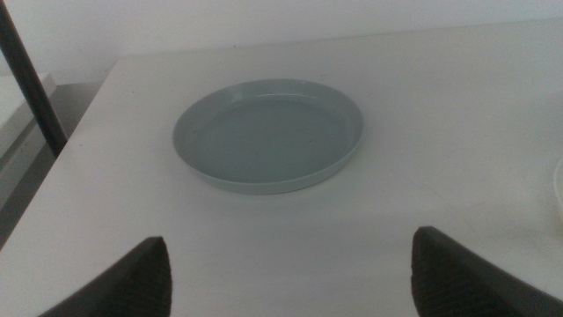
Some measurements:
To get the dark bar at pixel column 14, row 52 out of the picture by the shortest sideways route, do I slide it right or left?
Left
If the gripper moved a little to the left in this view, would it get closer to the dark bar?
Yes
